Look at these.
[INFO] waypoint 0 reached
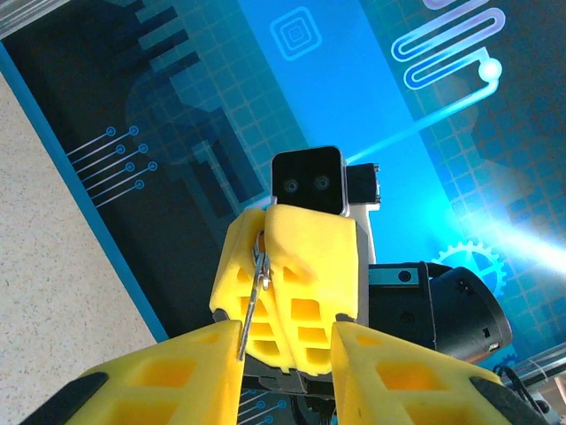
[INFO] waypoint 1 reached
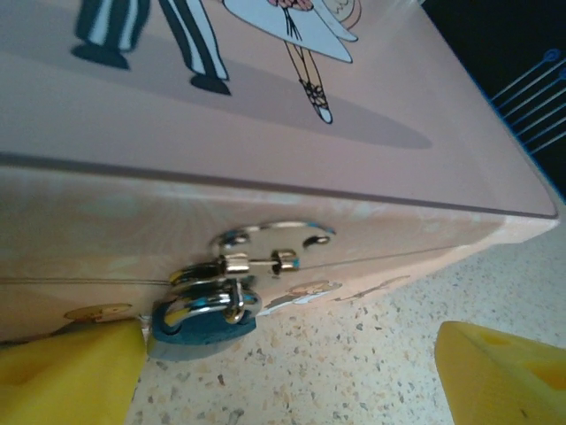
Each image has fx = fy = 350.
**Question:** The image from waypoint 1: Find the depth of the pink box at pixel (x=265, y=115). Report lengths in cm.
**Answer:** 6.9

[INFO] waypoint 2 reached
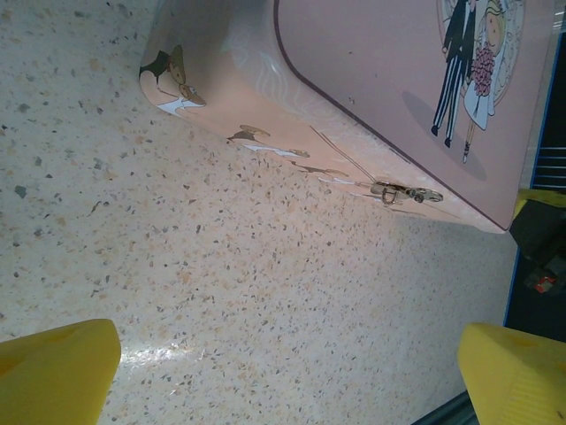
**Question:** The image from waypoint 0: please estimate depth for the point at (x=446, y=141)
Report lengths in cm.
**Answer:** 63.1

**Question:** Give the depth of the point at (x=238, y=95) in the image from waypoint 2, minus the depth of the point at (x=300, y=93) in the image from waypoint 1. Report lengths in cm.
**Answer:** 2.7

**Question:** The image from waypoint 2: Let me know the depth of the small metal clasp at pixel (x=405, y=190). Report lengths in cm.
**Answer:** 17.1

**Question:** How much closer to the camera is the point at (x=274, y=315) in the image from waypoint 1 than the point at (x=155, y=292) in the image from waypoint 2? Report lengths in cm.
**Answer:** 2.2

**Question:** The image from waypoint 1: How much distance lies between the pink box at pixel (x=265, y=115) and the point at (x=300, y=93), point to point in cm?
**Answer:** 1.5

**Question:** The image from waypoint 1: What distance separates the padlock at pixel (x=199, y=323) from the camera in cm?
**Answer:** 8.0

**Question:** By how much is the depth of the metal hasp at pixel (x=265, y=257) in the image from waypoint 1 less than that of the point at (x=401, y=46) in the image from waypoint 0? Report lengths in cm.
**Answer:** 54.1

